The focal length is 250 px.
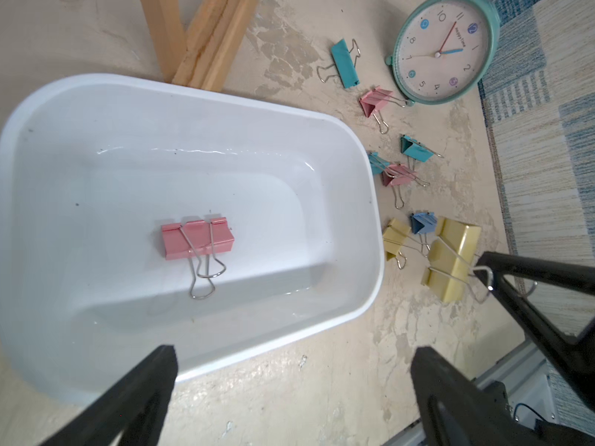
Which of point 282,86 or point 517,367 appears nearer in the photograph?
point 282,86

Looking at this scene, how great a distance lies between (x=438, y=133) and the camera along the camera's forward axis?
16.84 inches

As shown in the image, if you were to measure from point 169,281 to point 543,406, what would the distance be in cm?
67.8

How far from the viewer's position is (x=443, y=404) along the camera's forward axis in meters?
0.082

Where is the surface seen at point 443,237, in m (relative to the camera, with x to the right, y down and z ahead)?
(0.106, 0.010, 0.183)

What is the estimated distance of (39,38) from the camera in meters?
0.171

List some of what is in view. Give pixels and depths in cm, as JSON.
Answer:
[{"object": "teal clock", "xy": [443, 49], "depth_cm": 32.8}]

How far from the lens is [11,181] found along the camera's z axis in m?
0.108

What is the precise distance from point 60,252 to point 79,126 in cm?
7.7

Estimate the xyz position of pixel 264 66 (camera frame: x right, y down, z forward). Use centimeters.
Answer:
(-3.5, -15.7, 26.3)

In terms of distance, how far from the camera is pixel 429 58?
342 mm

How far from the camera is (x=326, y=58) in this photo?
313mm

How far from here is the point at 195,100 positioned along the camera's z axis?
16.0 centimetres

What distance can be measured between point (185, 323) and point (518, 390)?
1.820ft

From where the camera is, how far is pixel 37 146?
0.125 meters

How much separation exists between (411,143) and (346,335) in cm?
26.8

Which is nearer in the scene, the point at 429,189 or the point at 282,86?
the point at 282,86

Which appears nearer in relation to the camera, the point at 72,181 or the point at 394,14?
the point at 72,181
